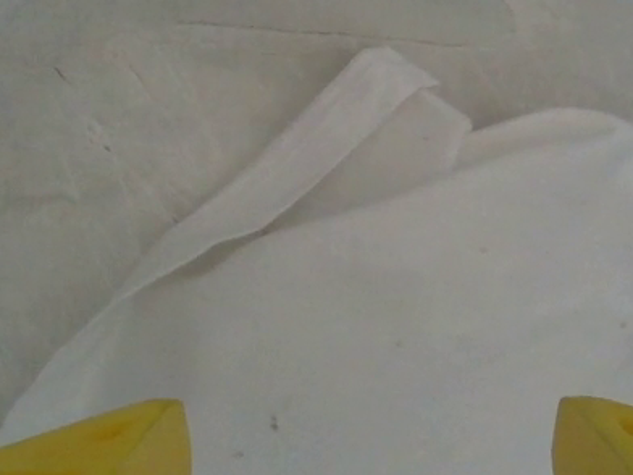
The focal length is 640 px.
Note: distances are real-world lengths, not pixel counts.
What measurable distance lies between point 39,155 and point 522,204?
159mm

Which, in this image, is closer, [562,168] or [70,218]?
[70,218]

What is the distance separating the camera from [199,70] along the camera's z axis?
0.673 feet

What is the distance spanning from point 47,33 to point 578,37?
0.182m

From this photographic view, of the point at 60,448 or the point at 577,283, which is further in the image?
the point at 577,283

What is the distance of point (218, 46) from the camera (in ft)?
0.676

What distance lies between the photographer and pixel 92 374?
201 millimetres

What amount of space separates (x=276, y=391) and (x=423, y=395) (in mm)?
49

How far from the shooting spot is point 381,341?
0.213m

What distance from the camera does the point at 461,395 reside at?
0.216m

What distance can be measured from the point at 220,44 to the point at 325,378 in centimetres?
11.4

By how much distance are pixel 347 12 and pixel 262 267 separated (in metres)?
0.091

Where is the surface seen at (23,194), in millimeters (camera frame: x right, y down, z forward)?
(-89, -13, 199)

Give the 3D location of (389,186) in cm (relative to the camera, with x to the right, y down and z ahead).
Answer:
(2.5, -1.7, 21.3)

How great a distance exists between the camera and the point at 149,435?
0.272 ft

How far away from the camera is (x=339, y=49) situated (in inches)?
8.31

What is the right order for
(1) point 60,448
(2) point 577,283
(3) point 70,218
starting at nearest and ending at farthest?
(1) point 60,448 < (3) point 70,218 < (2) point 577,283

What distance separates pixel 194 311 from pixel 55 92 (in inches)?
3.16

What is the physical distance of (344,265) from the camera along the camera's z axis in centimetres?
21.1

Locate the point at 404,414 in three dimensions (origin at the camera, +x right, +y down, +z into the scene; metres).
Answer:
(0.030, 0.059, 0.214)

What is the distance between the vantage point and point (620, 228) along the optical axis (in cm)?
22.4

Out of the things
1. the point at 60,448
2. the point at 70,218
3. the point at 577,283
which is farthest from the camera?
the point at 577,283
